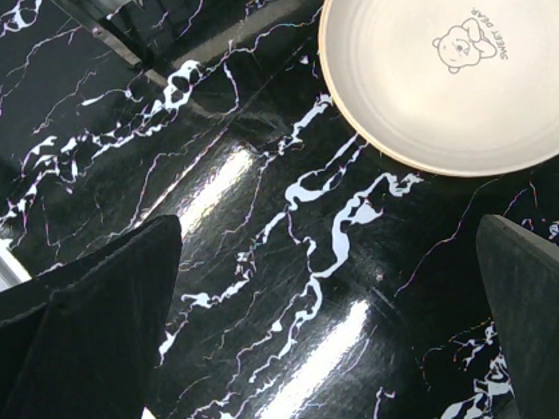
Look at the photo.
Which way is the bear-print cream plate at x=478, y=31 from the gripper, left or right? Right
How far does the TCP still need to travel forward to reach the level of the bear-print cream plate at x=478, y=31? 22.3 centimeters
